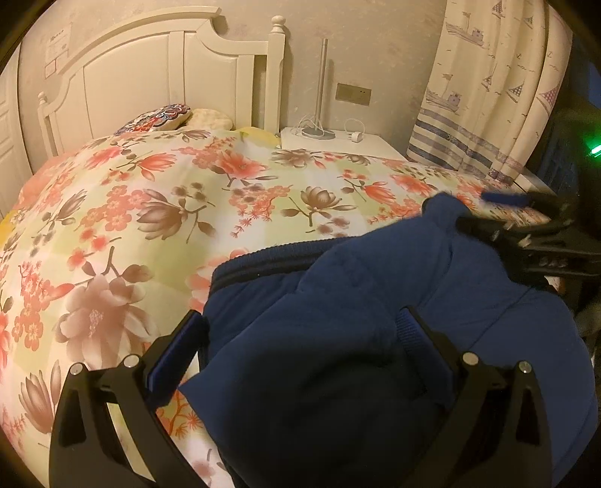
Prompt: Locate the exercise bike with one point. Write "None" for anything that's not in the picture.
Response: None

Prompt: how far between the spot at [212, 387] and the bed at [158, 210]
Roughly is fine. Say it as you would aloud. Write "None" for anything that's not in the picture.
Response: One hundred seventy-eight millimetres

